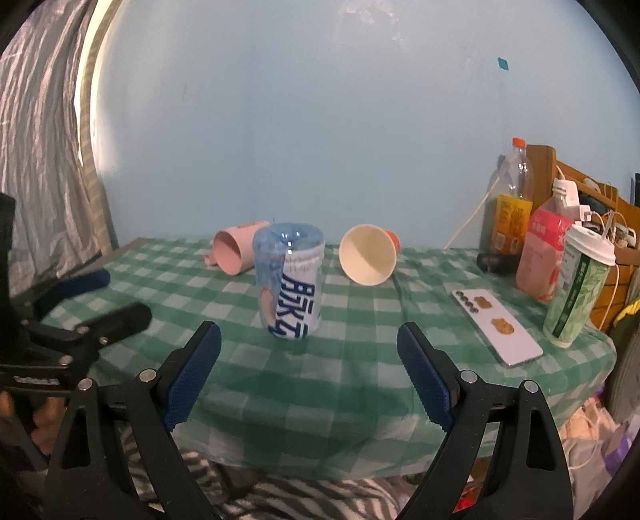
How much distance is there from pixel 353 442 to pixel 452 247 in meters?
0.469

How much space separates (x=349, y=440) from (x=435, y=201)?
46.4 centimetres

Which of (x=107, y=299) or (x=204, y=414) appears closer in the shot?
(x=204, y=414)

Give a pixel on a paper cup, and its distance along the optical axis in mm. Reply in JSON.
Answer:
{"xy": [368, 260], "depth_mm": 386}

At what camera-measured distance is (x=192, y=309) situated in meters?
0.290

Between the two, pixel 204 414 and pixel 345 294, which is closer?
pixel 204 414

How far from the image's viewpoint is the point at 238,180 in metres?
0.499

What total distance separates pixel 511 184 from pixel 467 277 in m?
0.274

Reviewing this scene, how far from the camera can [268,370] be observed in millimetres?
205

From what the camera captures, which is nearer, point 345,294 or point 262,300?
point 262,300

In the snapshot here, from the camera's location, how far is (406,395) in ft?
0.565

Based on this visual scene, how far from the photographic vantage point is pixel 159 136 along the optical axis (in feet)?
1.561

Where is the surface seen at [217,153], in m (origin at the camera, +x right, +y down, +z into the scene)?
(-0.204, -0.234, 0.481)

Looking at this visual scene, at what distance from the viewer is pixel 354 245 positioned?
36.8 centimetres

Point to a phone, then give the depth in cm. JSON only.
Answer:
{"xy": [496, 326], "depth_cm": 23.1}

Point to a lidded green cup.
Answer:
(580, 290)

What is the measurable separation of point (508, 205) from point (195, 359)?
1.765 feet

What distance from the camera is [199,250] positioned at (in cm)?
49.0

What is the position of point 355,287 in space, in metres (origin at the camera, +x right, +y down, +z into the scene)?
(0.066, 0.040, 0.351)

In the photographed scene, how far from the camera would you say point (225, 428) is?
0.532ft
